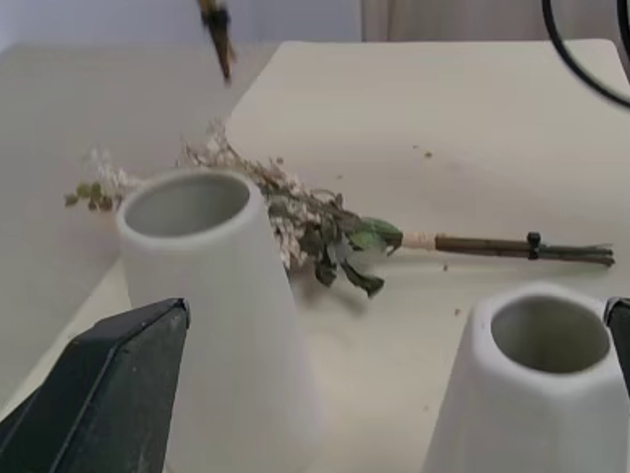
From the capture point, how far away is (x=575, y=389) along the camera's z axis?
148mm

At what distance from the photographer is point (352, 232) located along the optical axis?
0.396 m

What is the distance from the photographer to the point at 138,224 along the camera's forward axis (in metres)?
0.242

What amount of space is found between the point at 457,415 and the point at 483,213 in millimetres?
304

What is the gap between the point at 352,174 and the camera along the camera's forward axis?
0.518m

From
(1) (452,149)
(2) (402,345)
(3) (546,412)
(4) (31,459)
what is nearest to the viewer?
(4) (31,459)

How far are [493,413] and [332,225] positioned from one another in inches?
9.27

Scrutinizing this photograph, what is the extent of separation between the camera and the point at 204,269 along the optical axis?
0.750ft

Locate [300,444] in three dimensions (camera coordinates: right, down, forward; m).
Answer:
(-0.006, 0.096, 0.289)

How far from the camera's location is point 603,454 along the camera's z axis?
0.157 m

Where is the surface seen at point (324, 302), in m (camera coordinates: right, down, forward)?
(0.006, 0.041, 0.396)

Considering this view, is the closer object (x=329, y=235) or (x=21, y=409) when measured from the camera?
(x=21, y=409)

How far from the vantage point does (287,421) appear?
0.278 metres

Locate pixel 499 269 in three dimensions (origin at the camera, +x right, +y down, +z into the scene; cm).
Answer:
(11.8, 2.1, 40.2)

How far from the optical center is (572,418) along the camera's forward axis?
0.149 meters

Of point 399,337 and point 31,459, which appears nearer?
point 31,459

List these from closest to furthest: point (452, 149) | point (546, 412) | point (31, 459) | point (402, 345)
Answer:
point (31, 459), point (546, 412), point (402, 345), point (452, 149)

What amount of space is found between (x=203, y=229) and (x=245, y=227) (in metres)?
0.037

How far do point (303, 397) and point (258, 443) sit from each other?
0.028m

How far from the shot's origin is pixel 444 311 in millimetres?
376

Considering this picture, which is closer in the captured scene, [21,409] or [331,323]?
[21,409]

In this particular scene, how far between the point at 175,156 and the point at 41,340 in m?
0.228

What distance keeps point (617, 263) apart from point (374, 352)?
0.551ft
